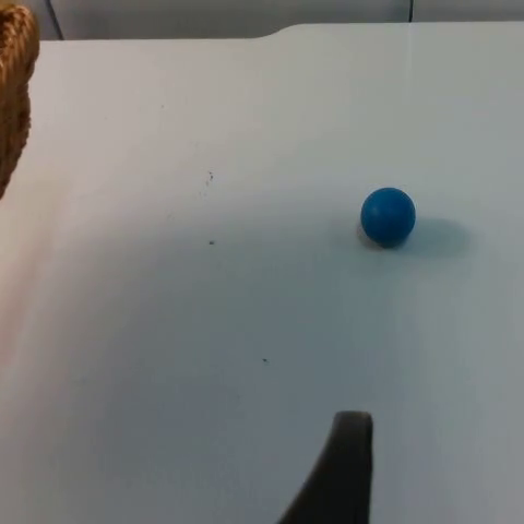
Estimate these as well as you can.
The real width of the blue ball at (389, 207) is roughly 40 millimetres.
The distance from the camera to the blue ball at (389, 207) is 476 millimetres.
